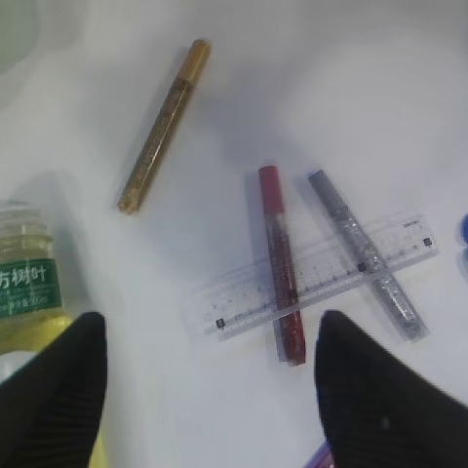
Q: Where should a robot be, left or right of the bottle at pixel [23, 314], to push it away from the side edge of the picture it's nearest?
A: Left.
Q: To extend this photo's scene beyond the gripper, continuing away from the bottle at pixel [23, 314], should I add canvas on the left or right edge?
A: Right.
